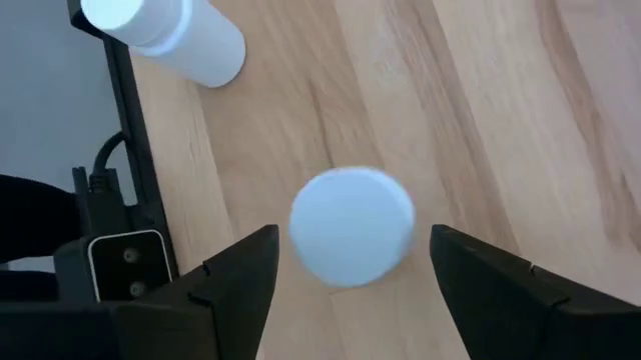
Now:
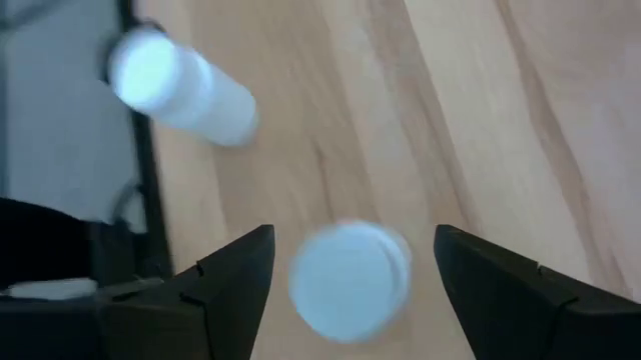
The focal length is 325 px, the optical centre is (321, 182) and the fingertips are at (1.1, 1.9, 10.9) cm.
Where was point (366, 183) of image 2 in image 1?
[367, 125]
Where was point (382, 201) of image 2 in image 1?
[385, 145]
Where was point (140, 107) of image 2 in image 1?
[112, 32]
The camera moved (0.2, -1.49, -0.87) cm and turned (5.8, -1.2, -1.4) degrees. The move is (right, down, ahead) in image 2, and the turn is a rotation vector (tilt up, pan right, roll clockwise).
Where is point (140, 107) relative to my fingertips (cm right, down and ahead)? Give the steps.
Match in image 1: (112, 32)
Lens distortion: small
With the camera's turn undone = (112, 32) rotated by (-5.8, 1.2, 1.4) degrees = (133, 67)
Parallax in y = 67 - 107 = -40 px
Pixels from centre = 67 - 182 = -115 px
Depth = (focal length * move down - pixels from centre * move ahead) / parallax = (325 * (-1.49) - (-115) * (-0.87)) / (-40) = (-484.25 - 100.05) / (-40) = -584.3 / (-40) = 14.6 cm
Right of the camera = (x - centre x) * depth / focal length = (140 - 321) * 14.6 / 325 = -8.1 cm
Down from the camera = (y - centre y) * depth / focal length = (107 - 182) * 14.6 / 325 = -3.4 cm
Offset = (right, down, depth) - fingertips = (-8.1, -3.4, 14.6) - (1.1, 1.9, 10.9) = (-9.2, -5.3, 3.7) cm
Would the fingertips close on that exact spot? no
